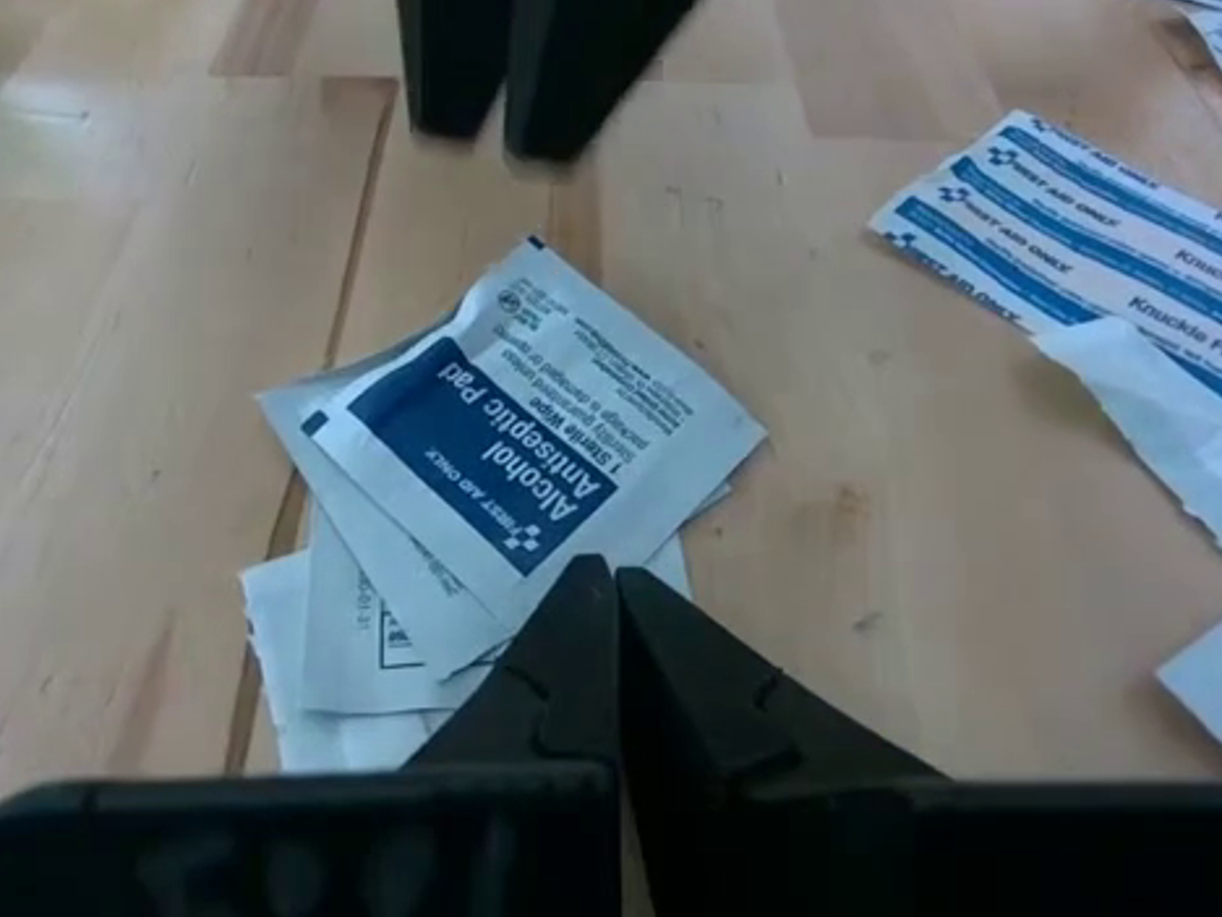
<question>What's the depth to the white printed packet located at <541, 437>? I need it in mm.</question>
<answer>roughly 125 millimeters</answer>
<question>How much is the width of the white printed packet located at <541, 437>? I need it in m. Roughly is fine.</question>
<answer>roughly 0.05 meters</answer>
